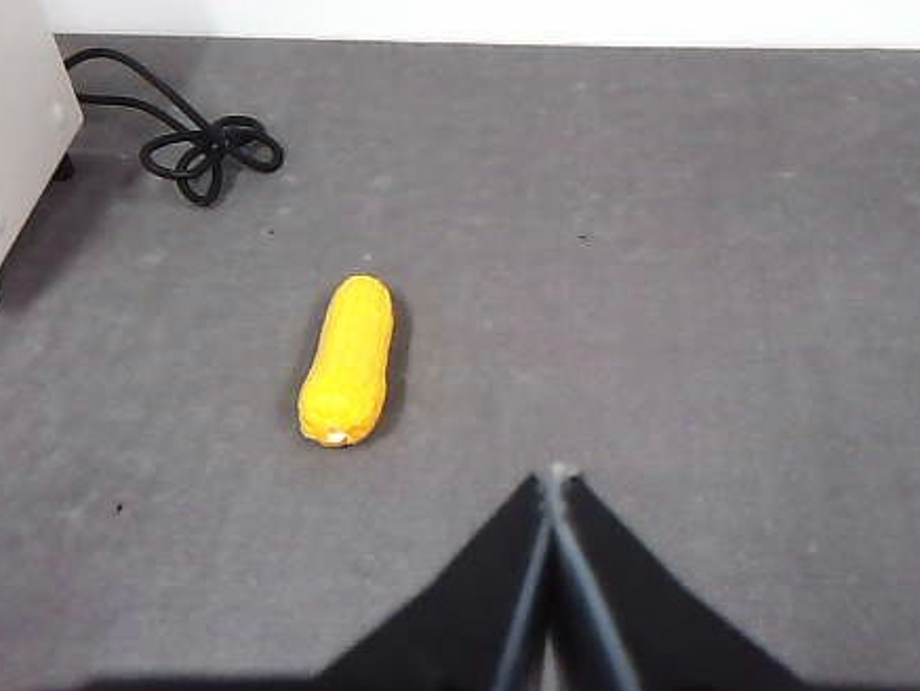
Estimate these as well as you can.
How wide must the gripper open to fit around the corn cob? 0.044 metres
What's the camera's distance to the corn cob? 0.535 metres
